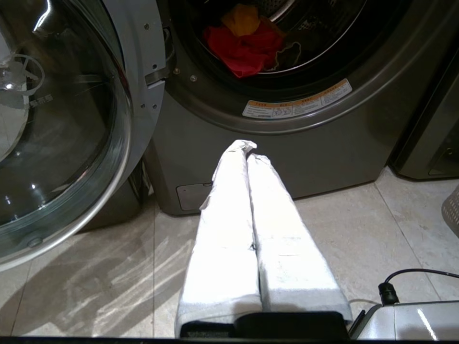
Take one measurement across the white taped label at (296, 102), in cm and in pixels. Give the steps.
Physical size: about 23.5 cm
Edges: (243, 115), (352, 90)
Apparent size = sqrt((352 - 243)^2 + (115 - 90)^2) = 112 px
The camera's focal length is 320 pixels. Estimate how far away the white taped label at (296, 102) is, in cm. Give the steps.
Depth = focal length * physical size / apparent size = 320 * 23.5 / 112 = 67.1 cm
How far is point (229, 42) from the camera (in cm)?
72.9
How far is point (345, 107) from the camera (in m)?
0.67
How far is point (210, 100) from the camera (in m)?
0.63
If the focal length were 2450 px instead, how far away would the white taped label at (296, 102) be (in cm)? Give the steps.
Depth = focal length * physical size / apparent size = 2450 * 23.5 / 112 = 514.1 cm
